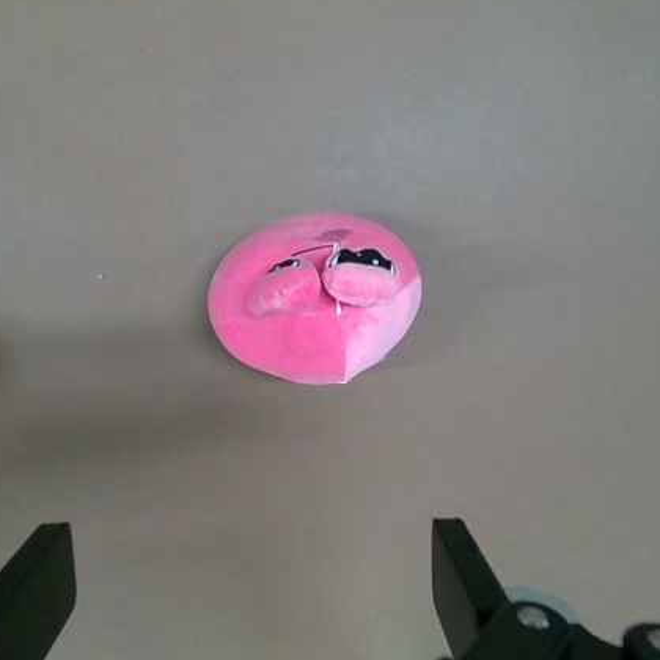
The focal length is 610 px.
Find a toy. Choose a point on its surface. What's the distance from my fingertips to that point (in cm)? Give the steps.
Where the fingertips would meet: at (254, 531), depth ~ 16.4 cm
Toy: at (313, 296), depth ~ 43.3 cm
Forward = object depth - fingertip depth = 43.3 - 16.4 = 26.9 cm
Right of the fingertips ~ 2.4 cm
Down from the fingertips ~ -7.0 cm
Total distance = sqrt(forward**2 + right**2 + down**2) = sqrt(26.9**2 + 2.4**2 + (-7.0)**2) = 27.9 cm
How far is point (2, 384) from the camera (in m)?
0.642
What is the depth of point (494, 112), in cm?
59.2
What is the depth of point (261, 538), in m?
0.663
